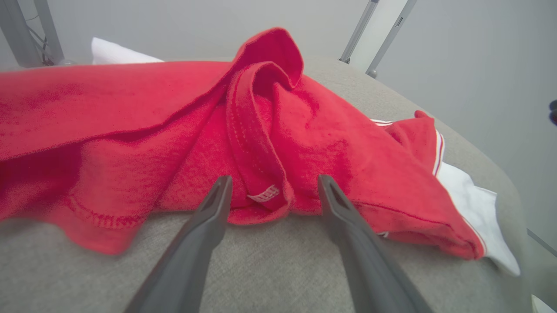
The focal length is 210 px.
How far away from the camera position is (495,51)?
25.67 inches

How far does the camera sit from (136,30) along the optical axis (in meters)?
0.447

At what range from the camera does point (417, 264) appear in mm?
158

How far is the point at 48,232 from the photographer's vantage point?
9.9cm

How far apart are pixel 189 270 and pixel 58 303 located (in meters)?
0.076

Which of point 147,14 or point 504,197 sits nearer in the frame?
point 504,197

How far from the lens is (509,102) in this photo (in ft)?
2.127

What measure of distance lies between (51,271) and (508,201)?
1.496 ft

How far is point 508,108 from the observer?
0.653 m

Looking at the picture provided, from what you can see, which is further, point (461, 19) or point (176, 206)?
point (461, 19)

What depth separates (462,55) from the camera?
0.719m

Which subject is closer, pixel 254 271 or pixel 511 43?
pixel 254 271

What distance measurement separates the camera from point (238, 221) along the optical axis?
0.414 ft

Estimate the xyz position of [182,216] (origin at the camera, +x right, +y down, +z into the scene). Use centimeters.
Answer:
(-5.4, 3.8, 12.2)

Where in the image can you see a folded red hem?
(261, 195)

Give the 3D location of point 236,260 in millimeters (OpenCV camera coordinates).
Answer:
(-23, 61, 118)

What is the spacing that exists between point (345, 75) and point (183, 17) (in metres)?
0.392
